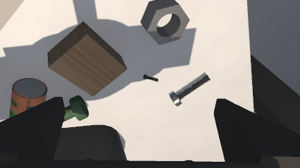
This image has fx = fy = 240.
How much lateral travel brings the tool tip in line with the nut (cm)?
2.7 centimeters to the right
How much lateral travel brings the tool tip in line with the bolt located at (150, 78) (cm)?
1.1 centimeters to the right
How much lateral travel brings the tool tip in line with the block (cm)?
4.1 centimeters to the left
